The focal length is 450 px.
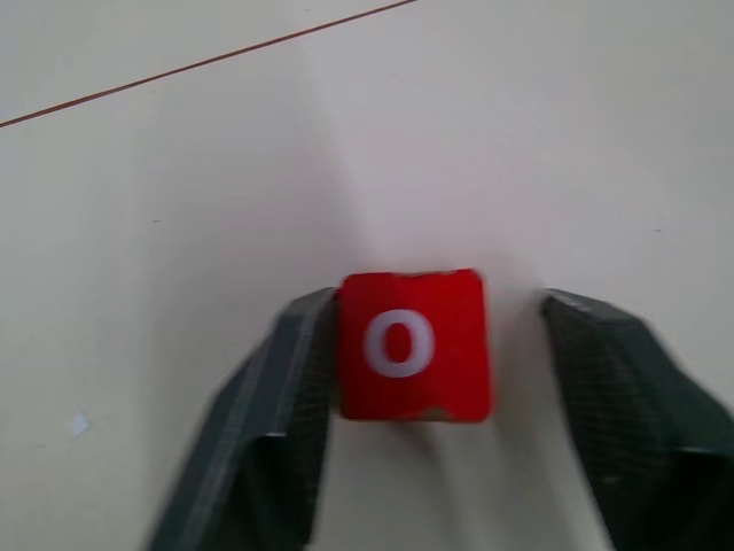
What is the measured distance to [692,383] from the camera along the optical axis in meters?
0.06

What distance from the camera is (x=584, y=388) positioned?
0.08 metres

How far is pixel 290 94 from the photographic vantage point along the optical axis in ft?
0.44

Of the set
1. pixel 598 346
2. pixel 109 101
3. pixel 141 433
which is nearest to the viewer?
pixel 598 346

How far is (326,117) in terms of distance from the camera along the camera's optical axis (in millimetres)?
131

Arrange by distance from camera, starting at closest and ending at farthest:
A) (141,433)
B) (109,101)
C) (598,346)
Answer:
1. (598,346)
2. (141,433)
3. (109,101)

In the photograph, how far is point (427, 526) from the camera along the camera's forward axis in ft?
0.30

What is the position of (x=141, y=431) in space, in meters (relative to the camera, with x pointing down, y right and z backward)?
(0.036, -0.050, -0.103)

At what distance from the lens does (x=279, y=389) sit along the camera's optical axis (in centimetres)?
6.6

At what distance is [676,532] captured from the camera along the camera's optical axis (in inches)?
2.46

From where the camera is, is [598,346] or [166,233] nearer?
[598,346]

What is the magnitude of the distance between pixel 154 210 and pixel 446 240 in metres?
0.08

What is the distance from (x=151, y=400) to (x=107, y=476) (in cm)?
1.8

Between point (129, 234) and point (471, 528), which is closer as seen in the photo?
point (471, 528)

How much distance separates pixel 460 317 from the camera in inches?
3.62

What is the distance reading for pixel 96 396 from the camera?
0.350ft

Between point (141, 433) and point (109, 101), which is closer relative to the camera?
point (141, 433)

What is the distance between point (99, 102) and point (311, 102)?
2.67 inches

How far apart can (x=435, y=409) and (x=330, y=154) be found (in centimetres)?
7.4

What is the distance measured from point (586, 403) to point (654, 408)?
0.02 m

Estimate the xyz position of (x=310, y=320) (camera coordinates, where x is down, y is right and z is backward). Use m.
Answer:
(0.008, -0.009, -0.081)

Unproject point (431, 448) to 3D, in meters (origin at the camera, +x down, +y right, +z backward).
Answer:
(0.038, 0.015, -0.097)

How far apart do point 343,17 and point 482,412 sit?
12.5cm
